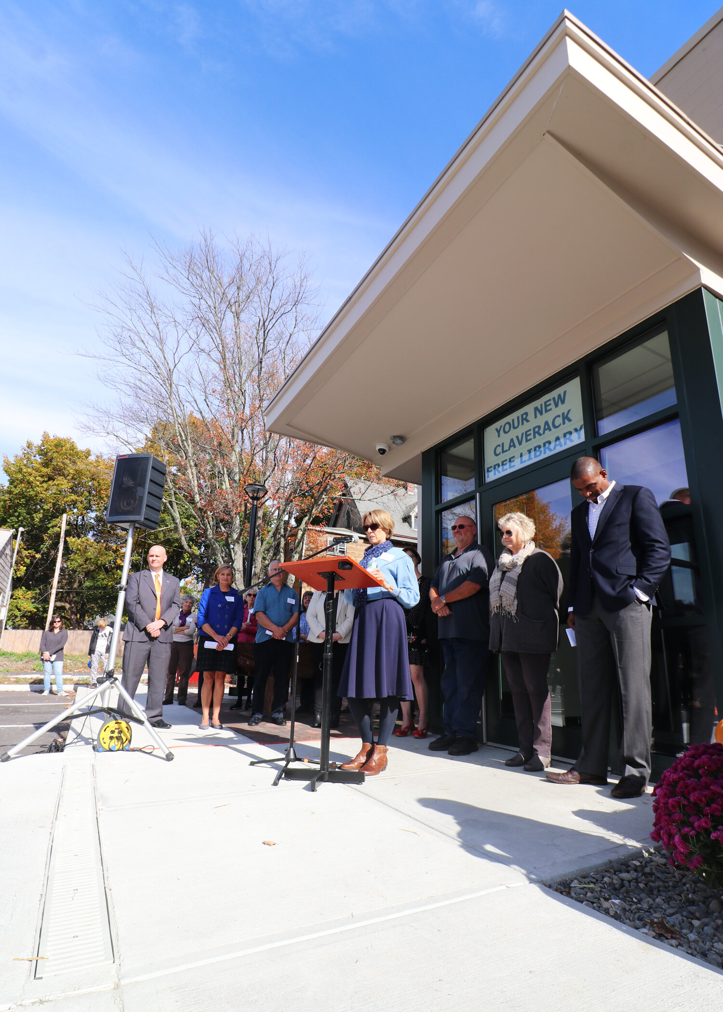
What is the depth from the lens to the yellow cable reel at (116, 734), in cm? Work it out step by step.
Edge pixels: (98, 734), (132, 734)
Physical size across the line of sight ≈ 26.3 cm
Size in pixels = 132 − 98 = 34 px
Focal length ≈ 550 px
Depth = focal length × physical size / size in pixels = 550 × 26.3 / 34 = 425.4 cm
